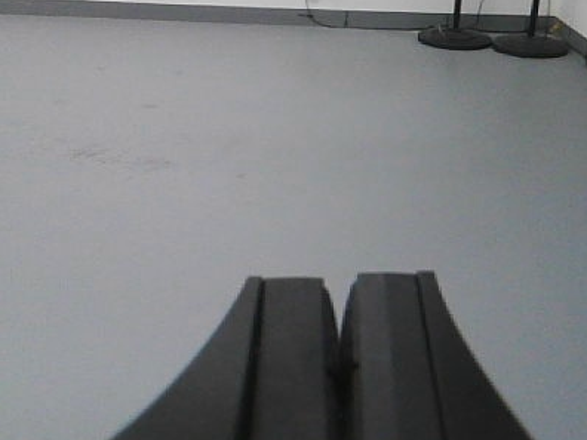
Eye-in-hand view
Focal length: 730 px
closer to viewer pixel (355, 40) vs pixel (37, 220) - Pixel (37, 220)
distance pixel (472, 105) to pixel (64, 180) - 5.1 feet
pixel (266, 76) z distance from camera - 10.2 feet
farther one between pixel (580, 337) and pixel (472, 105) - Pixel (472, 105)
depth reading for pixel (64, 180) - 7.3 feet
